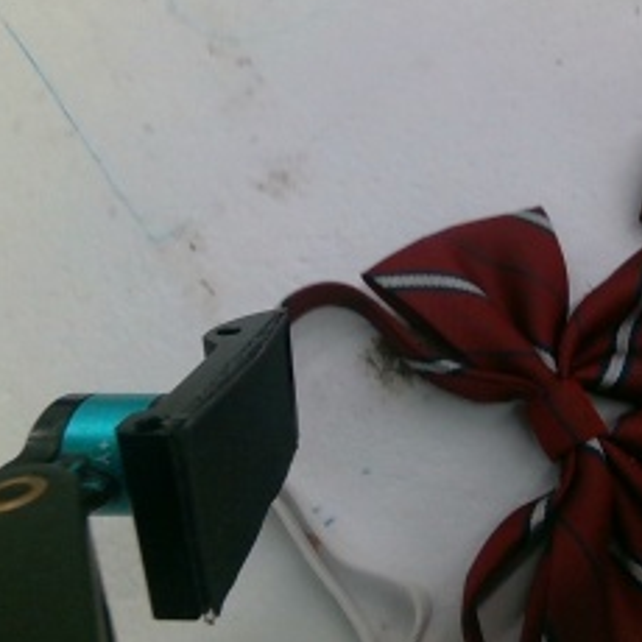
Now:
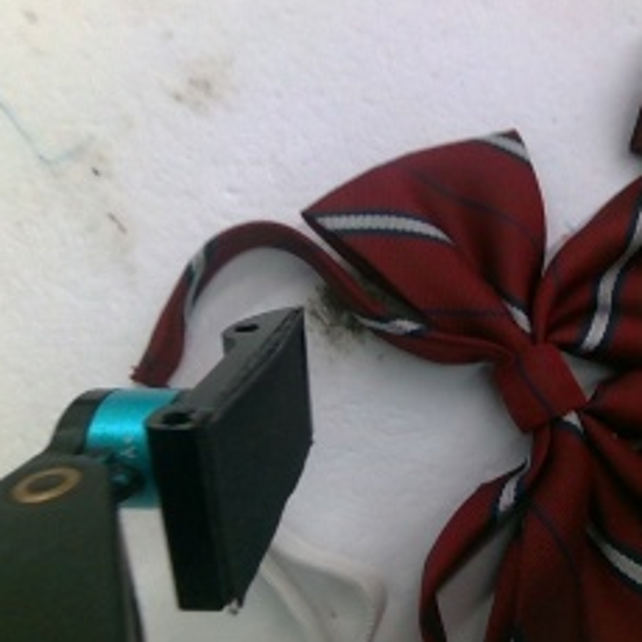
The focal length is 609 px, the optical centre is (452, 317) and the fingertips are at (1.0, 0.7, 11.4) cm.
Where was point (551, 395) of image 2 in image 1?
[575, 424]
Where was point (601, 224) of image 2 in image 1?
[617, 281]
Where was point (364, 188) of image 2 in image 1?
[413, 254]
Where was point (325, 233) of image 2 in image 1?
[381, 290]
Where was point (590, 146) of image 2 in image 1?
[606, 219]
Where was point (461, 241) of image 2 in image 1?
[495, 295]
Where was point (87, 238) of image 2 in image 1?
[183, 300]
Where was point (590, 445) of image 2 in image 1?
[611, 467]
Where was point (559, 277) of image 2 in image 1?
[581, 324]
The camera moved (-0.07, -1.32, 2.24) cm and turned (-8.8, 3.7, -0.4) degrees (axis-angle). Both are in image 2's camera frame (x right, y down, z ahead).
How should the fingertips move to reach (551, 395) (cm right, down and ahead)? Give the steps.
In image 1: (575, 424)
Lens distortion: small
With the camera's turn undone = (575, 424) rotated by (8.8, -3.7, 0.4) degrees = (533, 329)
Parallax in y = 329 - 395 = -66 px
Pixels from centre = 329 - 317 = 12 px
Depth = (focal length * move down - pixels from centre * move ahead) / parallax = (609 * (-1.32) - 12 * 2.24) / (-66) = (-803.88 - 26.88) / (-66) = -830.76 / (-66) = 12.6 cm
Right of the camera = (x - centre x) * depth / focal length = (551 - 452) * 12.6 / 609 = 2.0 cm
Down from the camera = (y - centre y) * depth / focal length = (395 - 317) * 12.6 / 609 = 1.6 cm
From the fingertips = (right, down, depth) - fingertips = (2.0, 1.6, 12.6) - (1.0, 0.7, 11.4) = (1.0, 0.9, 1.2) cm
If I closed now, would that point be between the fingertips? maybe
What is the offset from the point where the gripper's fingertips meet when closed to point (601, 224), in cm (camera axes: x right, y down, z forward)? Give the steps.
In image 1: (617, 281)
Lens distortion: small
With the camera's turn undone = (617, 281) rotated by (8.8, -3.7, 0.4) degrees = (579, 188)
Parallax in y = 188 - 224 = -36 px
Pixels from centre = 188 - 317 = -129 px
Depth = (focal length * move down - pixels from centre * move ahead) / parallax = (609 * (-1.32) - (-129) * 2.24) / (-36) = (-803.88 - (-288.96)) / (-36) = -514.92 / (-36) = 14.3 cm
Right of the camera = (x - centre x) * depth / focal length = (601 - 452) * 14.3 / 609 = 3.5 cm
Down from the camera = (y - centre y) * depth / focal length = (224 - 317) * 14.3 / 609 = -2.2 cm
From the fingertips = (right, down, depth) - fingertips = (3.5, -2.2, 14.3) - (1.0, 0.7, 11.4) = (2.5, -2.9, 2.9) cm
If I closed now, would that point be between the fingertips? no
